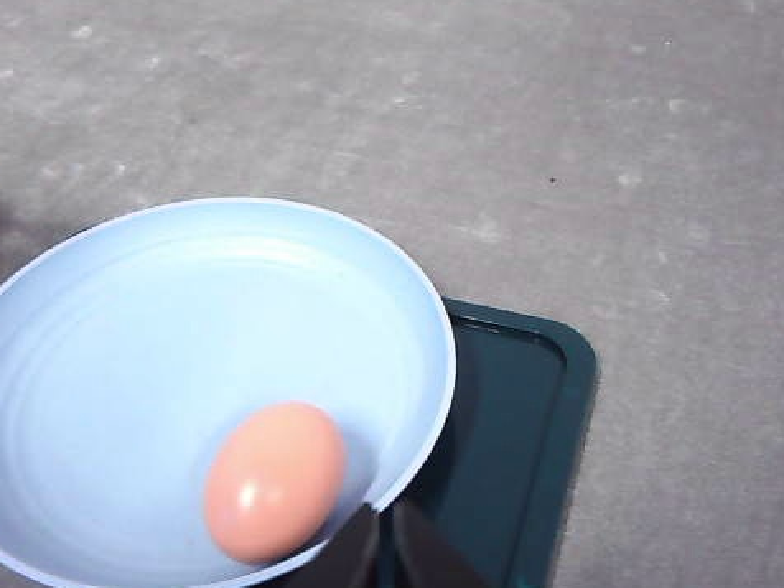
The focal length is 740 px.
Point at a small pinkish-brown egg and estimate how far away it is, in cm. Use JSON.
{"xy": [275, 475], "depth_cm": 24.0}
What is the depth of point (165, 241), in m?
0.349
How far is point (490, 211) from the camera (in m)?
0.392
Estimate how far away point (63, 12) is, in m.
0.573
